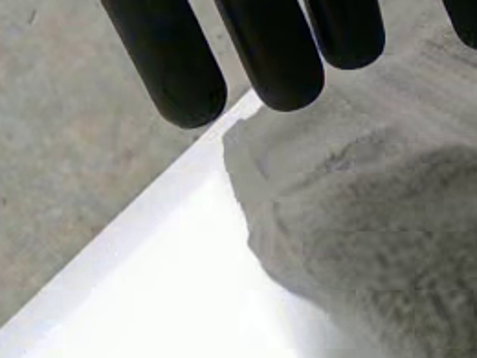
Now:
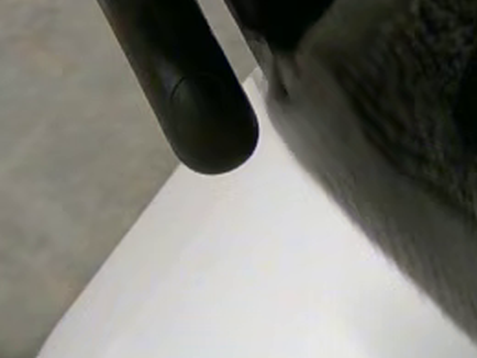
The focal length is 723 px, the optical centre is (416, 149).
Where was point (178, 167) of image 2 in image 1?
[109, 225]
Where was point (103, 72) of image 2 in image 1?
[36, 100]
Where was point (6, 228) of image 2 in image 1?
out of view
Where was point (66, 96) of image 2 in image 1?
out of view
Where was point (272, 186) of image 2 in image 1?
[188, 251]
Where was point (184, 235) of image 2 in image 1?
[81, 305]
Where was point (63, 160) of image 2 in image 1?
out of view
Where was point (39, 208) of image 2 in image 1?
out of view
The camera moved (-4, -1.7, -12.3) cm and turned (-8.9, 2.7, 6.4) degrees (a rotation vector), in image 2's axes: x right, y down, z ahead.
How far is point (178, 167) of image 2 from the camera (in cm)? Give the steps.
Same point in image 1: (109, 225)
Lens distortion: small
Corrected for the turn = (109, 225) rotated by (8.9, -2.7, -6.4) degrees = (75, 149)
Parallax in x = 75 - 178 = -103 px
Pixels from centre = 75 - 416 = -341 px
Depth = (focal length * move right - pixels from centre * move ahead) / parallax = (723 * (-4) - (-341) * (-12.3)) / (-103) = (-2892 - 4194.3) / (-103) = -7086.3 / (-103) = 68.8 cm
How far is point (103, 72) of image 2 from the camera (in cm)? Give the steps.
Same point in image 1: (36, 100)
Lens distortion: small
Corrected for the turn = (36, 100) rotated by (8.9, -2.7, -6.4) degrees = (-26, 30)
Parallax in x = -26 - 103 = -129 px
Pixels from centre = -26 - 416 = -442 px
Depth = (focal length * move right - pixels from centre * move ahead) / parallax = (723 * (-4) - (-442) * (-12.3)) / (-129) = (-2892 - 5436.6) / (-129) = -8328.6 / (-129) = 64.6 cm
